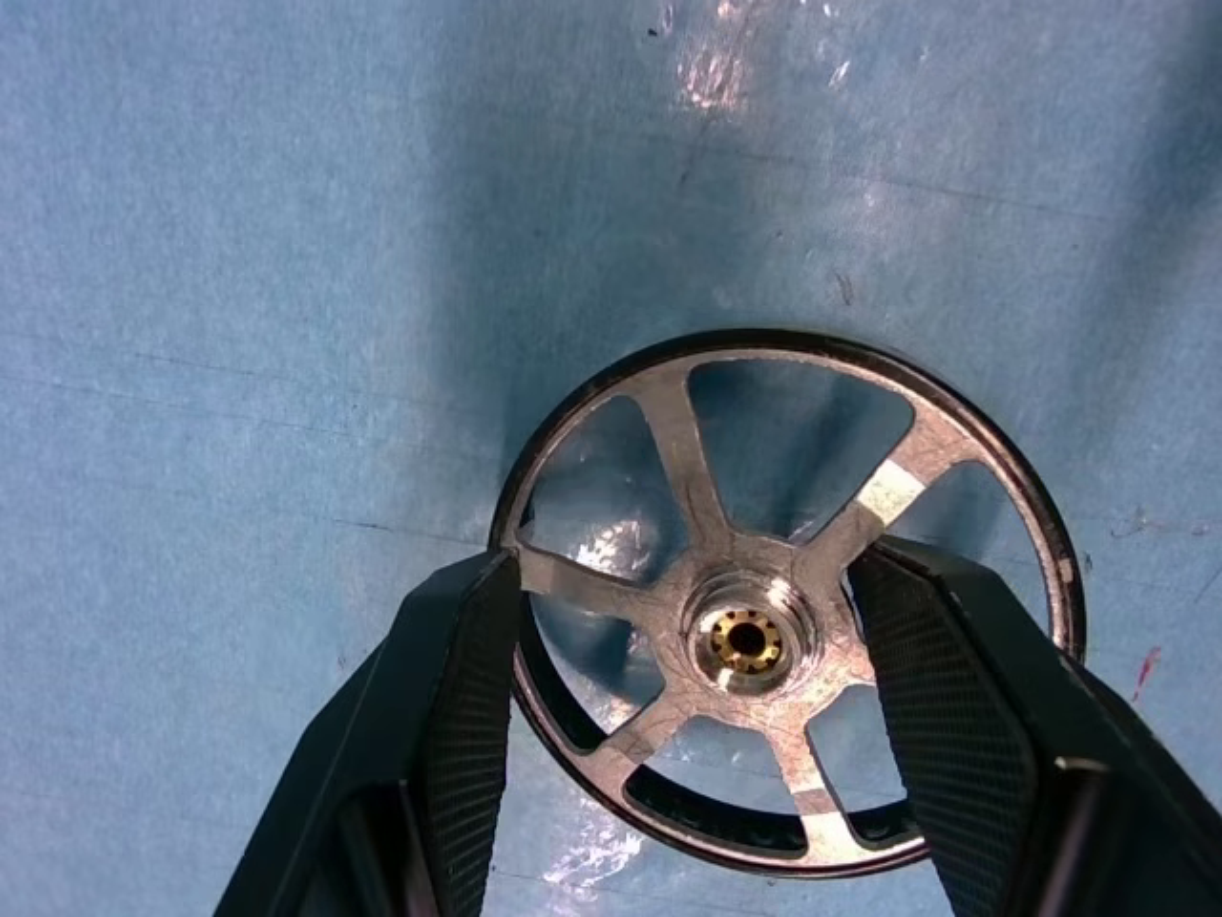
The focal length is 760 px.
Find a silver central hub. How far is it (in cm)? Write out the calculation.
Position in the image: (749, 625)
Edge pixels: (684, 632), (816, 632)
Apparent size = 816 - 684 = 132 px
Real size: about 1.8 cm
Distance from the camera = focal length * real size / apparent size = 760 * 1.8 / 132 = 10.4 cm
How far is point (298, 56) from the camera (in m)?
0.106
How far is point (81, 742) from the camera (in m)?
0.147
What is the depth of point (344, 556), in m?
0.130
